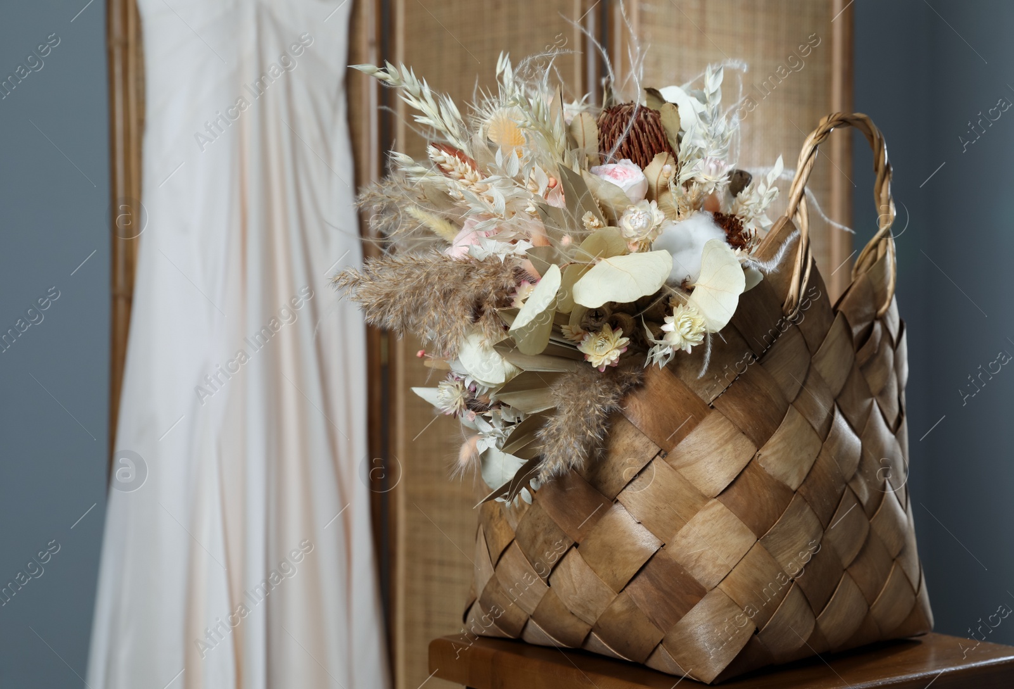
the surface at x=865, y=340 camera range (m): 0.867
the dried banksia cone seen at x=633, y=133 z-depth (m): 0.851
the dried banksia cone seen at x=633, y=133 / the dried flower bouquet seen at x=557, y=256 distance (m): 0.120
